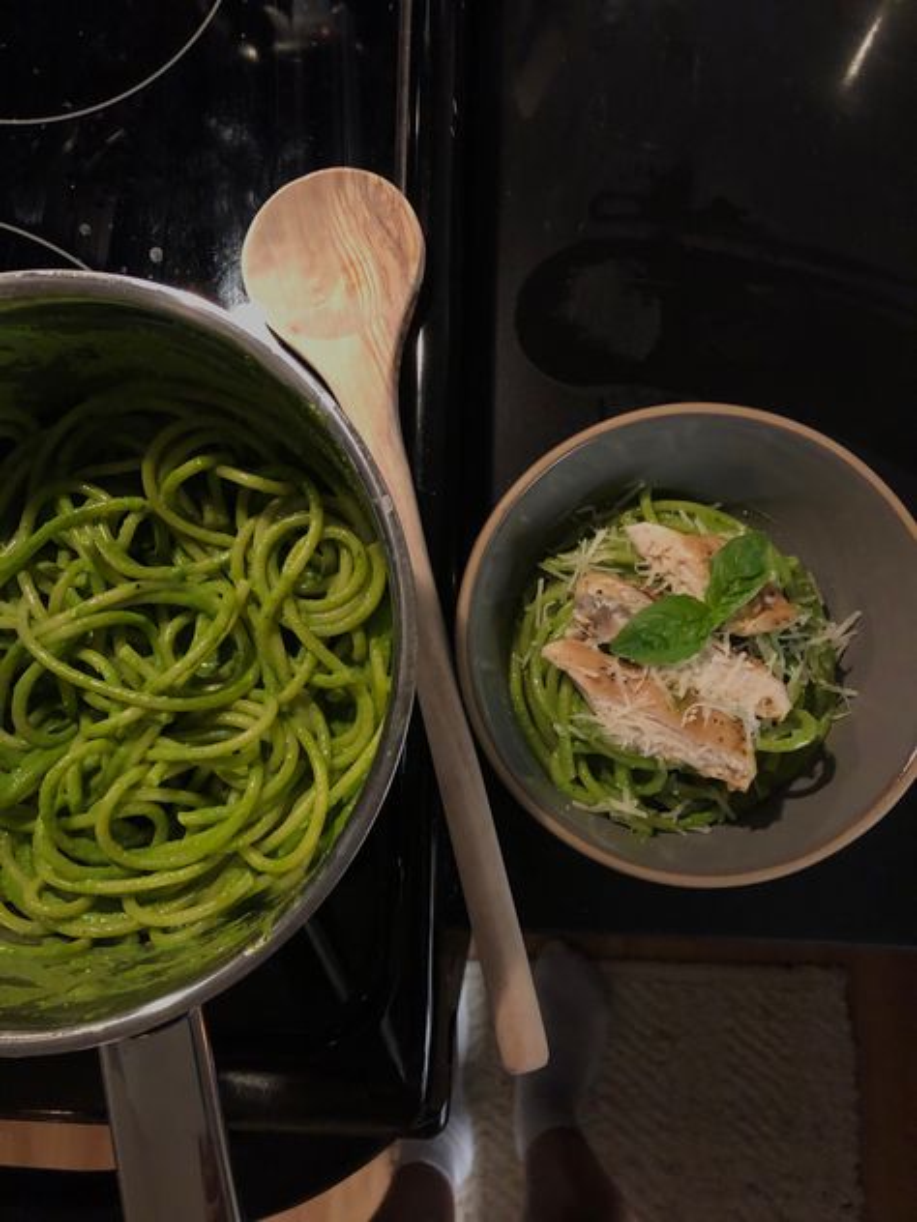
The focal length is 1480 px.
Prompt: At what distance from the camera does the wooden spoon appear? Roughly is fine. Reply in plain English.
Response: The depth is 0.52 meters.

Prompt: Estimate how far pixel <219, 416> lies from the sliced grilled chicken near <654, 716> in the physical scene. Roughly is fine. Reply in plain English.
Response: I get 0.18 meters.

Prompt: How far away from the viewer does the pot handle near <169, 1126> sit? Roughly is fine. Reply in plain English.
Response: 0.42 meters.

